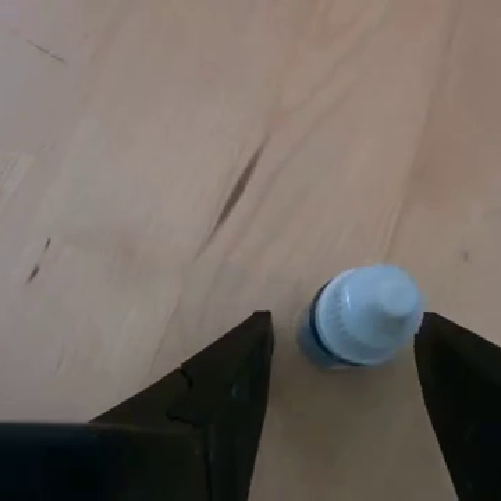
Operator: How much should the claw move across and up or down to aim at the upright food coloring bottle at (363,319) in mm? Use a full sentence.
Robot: The planar move that aligns the end effector with the upright food coloring bottle at (363,319) is 2mm to the right and 21mm up.
